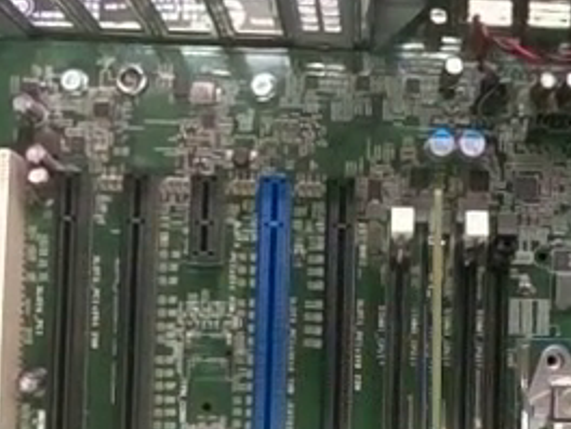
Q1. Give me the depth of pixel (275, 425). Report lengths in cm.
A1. 25.4 cm

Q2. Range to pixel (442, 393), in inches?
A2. 10.0 in

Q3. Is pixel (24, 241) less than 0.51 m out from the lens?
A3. Yes

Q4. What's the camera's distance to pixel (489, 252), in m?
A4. 0.256 m

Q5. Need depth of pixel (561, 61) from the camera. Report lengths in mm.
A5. 269 mm

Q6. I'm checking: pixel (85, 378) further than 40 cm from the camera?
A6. No

